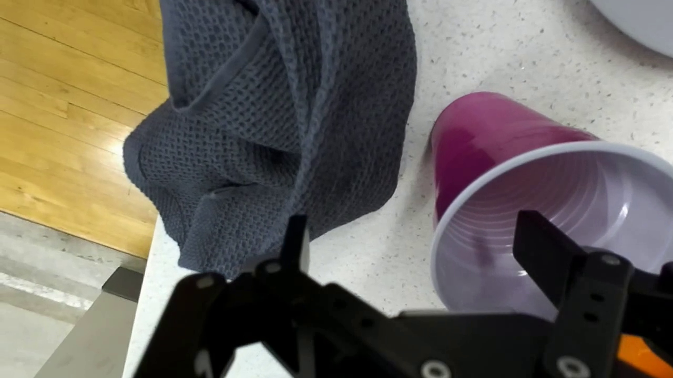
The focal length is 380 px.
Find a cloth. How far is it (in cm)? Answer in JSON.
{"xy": [267, 145], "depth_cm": 20.3}
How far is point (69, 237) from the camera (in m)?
1.410
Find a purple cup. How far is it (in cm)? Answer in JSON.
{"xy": [498, 166], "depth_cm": 12.7}
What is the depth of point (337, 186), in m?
0.215
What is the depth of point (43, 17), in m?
1.044
